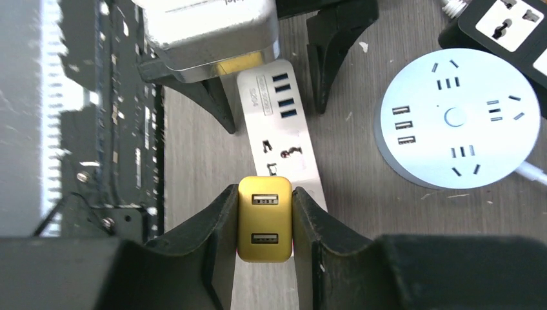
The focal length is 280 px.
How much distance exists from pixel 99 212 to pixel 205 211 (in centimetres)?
22.1

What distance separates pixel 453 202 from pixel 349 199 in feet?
0.281

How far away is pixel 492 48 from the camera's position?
8.12 inches

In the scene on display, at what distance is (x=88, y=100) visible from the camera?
0.924ft

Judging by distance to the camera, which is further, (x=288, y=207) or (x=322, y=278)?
(x=288, y=207)

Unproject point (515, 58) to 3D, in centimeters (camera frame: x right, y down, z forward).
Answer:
(18.1, -7.4, 20.4)

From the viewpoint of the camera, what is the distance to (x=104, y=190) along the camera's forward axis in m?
0.276

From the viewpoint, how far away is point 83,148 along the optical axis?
0.280 metres

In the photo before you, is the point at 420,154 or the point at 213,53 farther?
the point at 420,154

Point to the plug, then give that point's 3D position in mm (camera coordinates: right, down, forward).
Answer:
(264,220), at (-2, 29, 128)

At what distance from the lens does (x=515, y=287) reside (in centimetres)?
3.0

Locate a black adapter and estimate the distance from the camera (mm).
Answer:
(509, 22), 206 mm

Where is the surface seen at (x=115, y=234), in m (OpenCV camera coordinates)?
(-0.149, 0.073, 0.267)

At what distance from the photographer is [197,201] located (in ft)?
0.872

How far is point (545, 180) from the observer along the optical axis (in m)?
0.199

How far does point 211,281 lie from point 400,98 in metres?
0.198

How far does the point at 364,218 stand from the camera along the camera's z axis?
24.4 cm

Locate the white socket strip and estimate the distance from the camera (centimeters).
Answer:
(277,123), 22.7 centimeters

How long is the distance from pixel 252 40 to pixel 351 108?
18.0 cm

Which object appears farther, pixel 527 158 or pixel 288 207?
pixel 527 158
